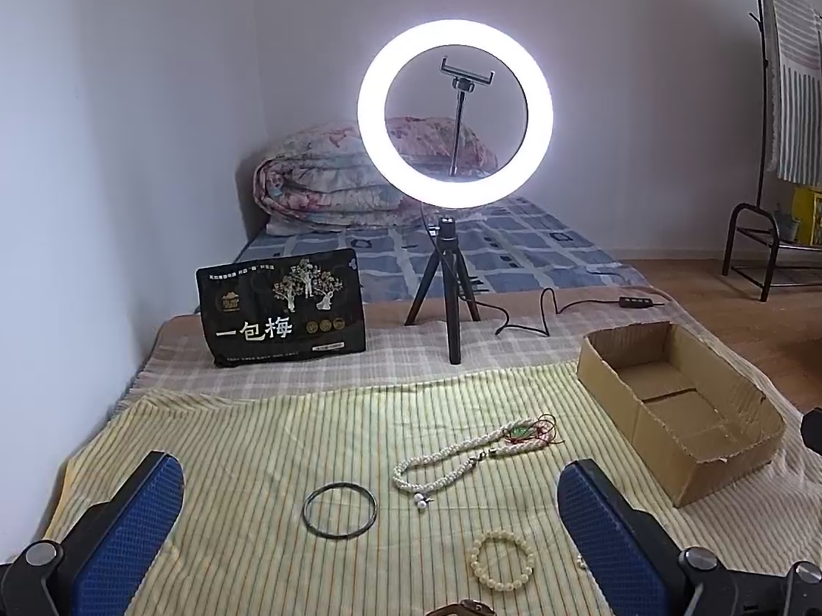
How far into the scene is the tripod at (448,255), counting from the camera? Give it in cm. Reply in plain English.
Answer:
64.4 cm or so.
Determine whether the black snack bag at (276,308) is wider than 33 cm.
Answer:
no
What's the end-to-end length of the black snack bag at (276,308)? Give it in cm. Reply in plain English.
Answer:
About 23.5 cm.
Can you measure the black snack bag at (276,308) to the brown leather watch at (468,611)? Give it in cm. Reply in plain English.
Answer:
My estimate is 48.1 cm.
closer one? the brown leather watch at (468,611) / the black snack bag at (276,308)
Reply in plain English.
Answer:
Should be the brown leather watch.
